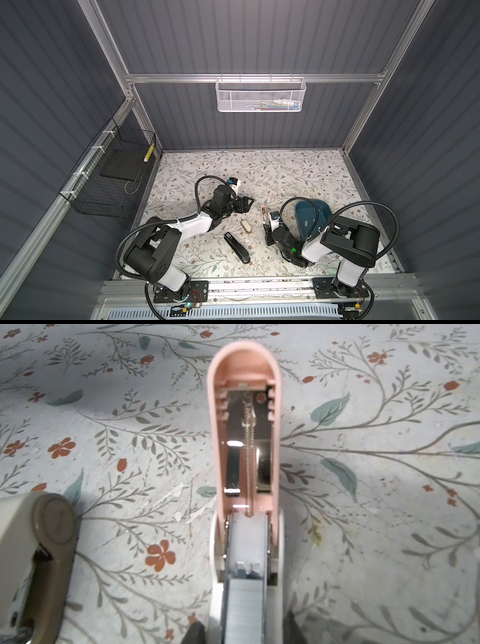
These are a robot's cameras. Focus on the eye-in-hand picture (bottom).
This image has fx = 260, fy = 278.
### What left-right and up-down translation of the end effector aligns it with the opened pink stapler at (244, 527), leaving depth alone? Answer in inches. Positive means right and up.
[0.0, 1.2]

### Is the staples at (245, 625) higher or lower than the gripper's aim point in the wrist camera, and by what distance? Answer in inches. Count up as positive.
0.4

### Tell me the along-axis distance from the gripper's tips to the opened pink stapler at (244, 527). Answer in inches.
0.8

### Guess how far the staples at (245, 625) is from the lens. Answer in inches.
3.4

